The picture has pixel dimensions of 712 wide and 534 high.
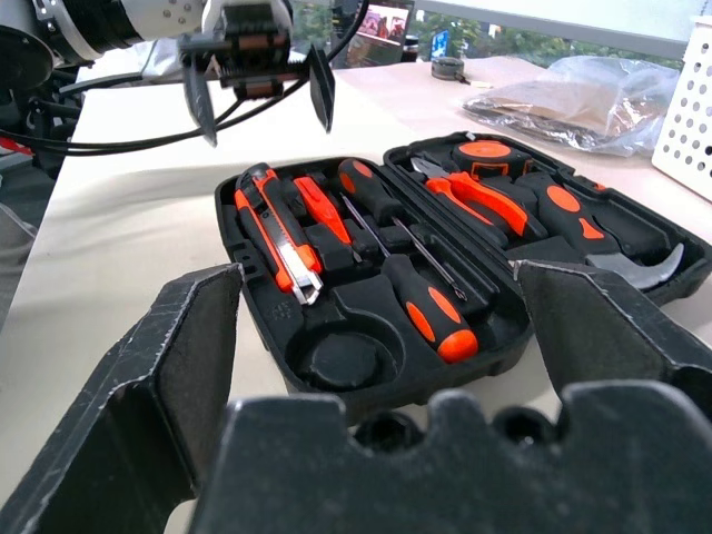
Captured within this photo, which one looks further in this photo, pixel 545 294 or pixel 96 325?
pixel 96 325

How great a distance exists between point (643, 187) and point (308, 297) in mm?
346

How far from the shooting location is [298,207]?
34.0 cm

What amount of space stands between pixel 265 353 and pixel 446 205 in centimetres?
16.7

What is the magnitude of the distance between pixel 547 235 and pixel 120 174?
1.267ft

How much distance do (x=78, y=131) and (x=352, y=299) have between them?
1.507 feet

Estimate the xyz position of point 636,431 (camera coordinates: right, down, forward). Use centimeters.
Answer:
(3.0, 1.7, 4.5)

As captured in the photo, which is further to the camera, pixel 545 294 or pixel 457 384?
pixel 457 384

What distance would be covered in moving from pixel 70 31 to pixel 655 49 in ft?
2.837

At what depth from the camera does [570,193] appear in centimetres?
33.3

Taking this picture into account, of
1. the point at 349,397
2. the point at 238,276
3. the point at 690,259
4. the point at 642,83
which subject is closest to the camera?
the point at 238,276

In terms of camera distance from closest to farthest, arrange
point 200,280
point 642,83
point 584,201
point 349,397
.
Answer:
point 200,280 < point 349,397 < point 584,201 < point 642,83

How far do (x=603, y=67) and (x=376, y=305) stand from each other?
1.813 ft

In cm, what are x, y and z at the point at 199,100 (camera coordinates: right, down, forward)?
(-10.1, -10.9, 29.0)

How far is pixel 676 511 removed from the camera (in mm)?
39

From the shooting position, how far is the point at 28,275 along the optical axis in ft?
0.977

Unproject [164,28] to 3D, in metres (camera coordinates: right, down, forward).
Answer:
(-0.145, -0.181, 0.335)

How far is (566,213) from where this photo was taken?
308 millimetres

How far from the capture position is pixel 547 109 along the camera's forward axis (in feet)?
1.634

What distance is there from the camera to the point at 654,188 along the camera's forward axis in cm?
40.5

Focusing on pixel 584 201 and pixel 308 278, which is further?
pixel 584 201

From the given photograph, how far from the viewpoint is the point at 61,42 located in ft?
1.061

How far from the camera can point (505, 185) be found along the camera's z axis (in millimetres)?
351
